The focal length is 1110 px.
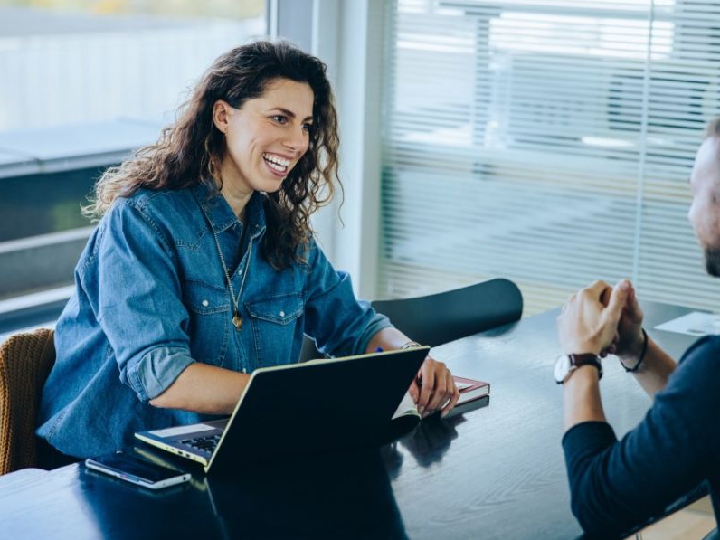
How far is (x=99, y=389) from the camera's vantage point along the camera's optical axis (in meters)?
2.13

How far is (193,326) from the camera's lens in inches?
86.0

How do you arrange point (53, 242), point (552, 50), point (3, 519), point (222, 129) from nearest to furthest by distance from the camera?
point (3, 519) < point (222, 129) < point (552, 50) < point (53, 242)

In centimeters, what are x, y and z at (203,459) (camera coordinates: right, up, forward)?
(-25, -30, 176)

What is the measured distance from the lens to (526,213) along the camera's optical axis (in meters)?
4.20

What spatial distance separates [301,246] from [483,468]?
0.78m

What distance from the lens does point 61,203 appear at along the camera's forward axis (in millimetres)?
4892

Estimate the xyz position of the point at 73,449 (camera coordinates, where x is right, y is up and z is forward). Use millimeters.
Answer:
(-550, -344, 2152)

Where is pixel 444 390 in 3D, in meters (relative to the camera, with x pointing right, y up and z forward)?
(0.16, -0.23, 2.10)

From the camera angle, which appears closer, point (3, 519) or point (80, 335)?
point (3, 519)

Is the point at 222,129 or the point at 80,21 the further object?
the point at 80,21

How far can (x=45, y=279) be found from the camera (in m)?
4.65

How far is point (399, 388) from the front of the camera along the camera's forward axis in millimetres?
1871

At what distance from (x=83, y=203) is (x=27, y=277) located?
59cm

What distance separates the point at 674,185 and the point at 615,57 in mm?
501

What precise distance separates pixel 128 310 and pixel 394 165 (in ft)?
8.51

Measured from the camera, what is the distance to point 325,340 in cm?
253

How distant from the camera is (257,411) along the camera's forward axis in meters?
1.68

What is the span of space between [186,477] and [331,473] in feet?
0.75

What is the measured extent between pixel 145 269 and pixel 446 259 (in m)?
2.50

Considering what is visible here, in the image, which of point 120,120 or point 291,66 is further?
point 120,120

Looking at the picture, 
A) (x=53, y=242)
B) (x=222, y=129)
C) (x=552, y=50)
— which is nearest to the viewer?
(x=222, y=129)

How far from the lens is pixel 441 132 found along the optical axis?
4.36 m
